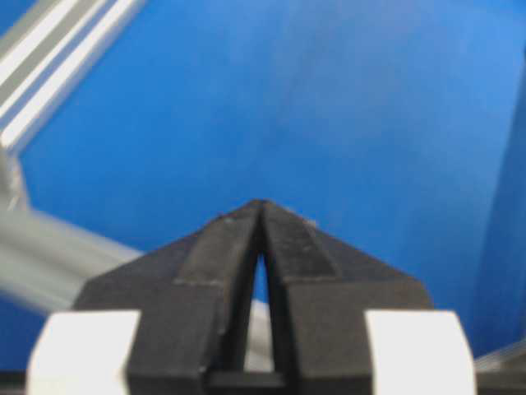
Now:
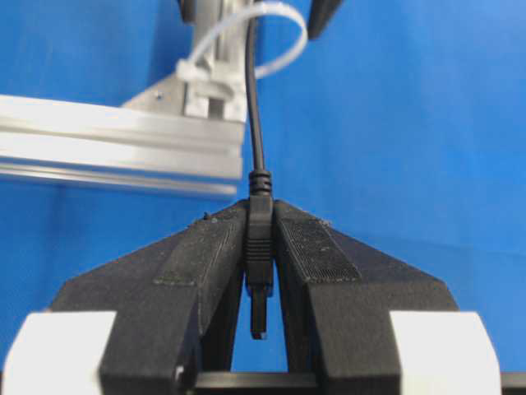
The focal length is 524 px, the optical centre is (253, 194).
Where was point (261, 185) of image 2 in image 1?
out of view
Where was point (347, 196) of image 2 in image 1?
out of view
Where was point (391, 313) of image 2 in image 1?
on the gripper
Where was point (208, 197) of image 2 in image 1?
out of view
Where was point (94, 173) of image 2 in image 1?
out of view
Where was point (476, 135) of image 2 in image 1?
out of view
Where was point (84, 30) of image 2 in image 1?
[394, 238]
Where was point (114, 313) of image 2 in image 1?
on the gripper
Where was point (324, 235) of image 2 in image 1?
on the gripper
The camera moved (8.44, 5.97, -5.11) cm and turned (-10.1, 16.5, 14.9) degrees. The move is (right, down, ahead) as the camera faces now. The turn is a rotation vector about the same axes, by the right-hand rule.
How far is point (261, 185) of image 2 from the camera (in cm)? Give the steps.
Same point in image 1: out of view, so can't triangulate
Estimated depth ≈ 15.9 cm
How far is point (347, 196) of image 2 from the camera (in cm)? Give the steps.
Same point in image 1: out of view, so can't triangulate
Estimated depth ≈ 27.4 cm
